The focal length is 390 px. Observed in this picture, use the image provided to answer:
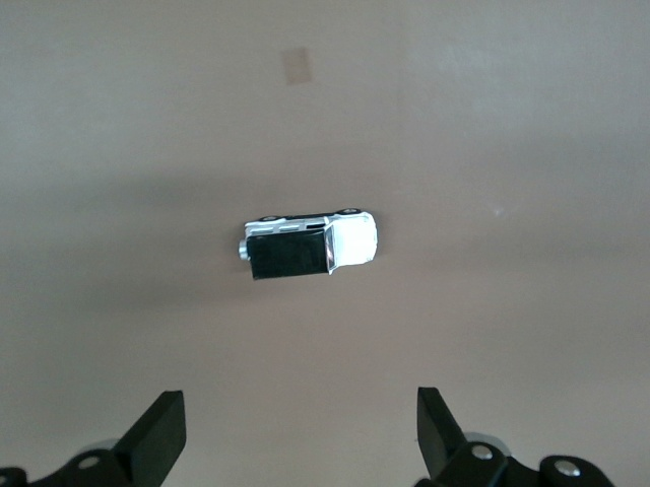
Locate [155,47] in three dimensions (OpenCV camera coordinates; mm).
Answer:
(-152, -177, 344)

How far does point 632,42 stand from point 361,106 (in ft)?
0.835

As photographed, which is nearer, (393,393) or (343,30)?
(343,30)

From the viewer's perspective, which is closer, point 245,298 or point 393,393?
point 245,298

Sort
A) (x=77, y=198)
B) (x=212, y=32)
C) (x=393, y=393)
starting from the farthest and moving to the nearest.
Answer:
1. (x=393, y=393)
2. (x=77, y=198)
3. (x=212, y=32)

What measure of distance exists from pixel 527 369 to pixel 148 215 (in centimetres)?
46.0

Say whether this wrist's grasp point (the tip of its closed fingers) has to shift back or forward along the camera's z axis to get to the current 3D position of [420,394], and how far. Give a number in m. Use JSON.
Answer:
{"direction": "back", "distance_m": 0.019}

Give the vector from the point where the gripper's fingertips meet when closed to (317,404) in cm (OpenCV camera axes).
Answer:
(-0.3, 12.5, 30.5)

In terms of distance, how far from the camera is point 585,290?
0.437 m

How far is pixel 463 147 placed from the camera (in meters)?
0.383

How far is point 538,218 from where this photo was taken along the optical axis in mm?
408

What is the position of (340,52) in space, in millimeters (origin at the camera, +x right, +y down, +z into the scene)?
(11, -176, 352)

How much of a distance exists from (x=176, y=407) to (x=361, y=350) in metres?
0.325

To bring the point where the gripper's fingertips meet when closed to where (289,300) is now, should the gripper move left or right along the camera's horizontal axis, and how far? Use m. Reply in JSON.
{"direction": "left", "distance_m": 0.031}

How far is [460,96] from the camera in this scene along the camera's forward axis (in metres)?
0.368

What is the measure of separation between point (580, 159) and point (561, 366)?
0.802 ft

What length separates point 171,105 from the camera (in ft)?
1.180

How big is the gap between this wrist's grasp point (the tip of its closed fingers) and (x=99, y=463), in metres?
0.079

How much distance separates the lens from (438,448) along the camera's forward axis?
0.392ft

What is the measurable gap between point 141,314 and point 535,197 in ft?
1.420

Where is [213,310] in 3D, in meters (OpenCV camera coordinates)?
(-0.124, 0.068, 0.426)

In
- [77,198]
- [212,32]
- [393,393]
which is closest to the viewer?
[212,32]

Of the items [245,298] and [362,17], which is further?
[245,298]

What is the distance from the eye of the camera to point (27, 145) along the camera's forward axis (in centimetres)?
36.5

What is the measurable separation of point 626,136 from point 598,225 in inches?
3.60

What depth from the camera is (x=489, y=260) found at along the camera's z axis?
1.380 ft

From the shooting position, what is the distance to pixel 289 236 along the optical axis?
35.5 centimetres
